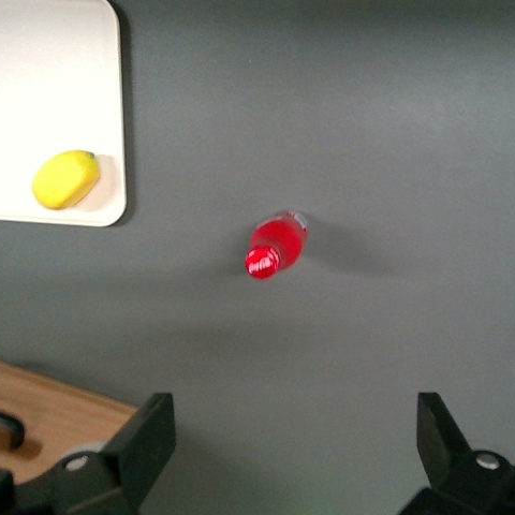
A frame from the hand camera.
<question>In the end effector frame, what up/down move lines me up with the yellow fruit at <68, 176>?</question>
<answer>105 mm up relative to the gripper axis.</answer>
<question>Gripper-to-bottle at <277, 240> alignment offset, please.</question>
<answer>27 mm left and 41 mm up in the gripper's frame.</answer>
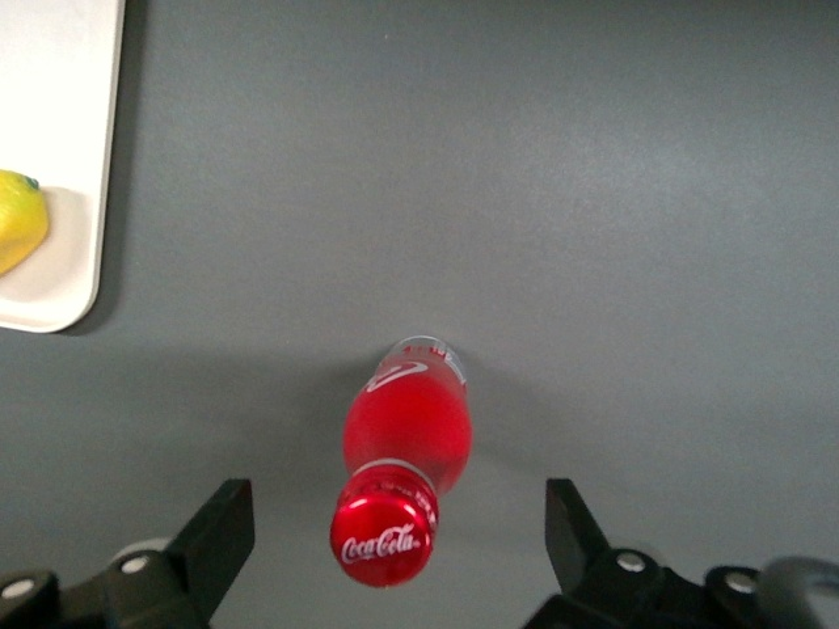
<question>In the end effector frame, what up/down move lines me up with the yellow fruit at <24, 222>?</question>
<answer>88 mm up relative to the gripper axis.</answer>
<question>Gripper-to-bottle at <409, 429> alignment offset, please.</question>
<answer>4 mm right and 13 mm up in the gripper's frame.</answer>
